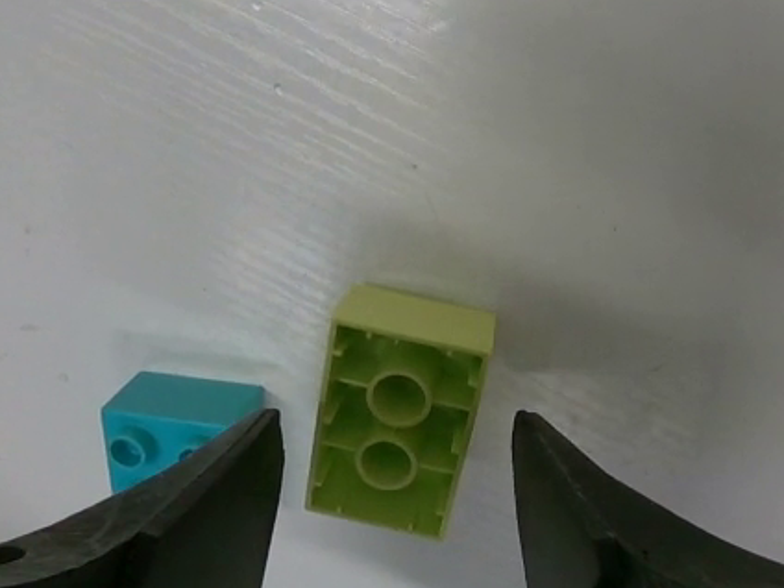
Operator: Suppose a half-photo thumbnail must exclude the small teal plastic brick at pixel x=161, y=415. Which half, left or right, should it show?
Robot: Right
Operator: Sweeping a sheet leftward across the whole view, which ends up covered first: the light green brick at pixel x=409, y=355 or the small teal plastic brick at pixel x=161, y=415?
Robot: The light green brick
